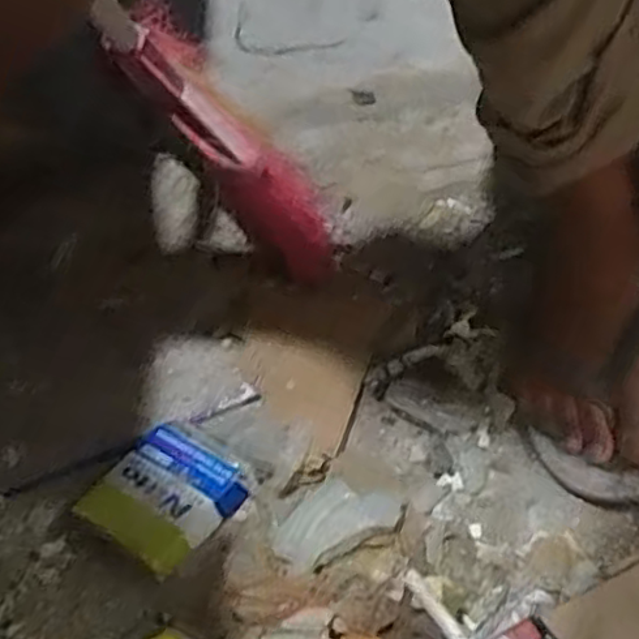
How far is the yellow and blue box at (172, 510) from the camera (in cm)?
51.0
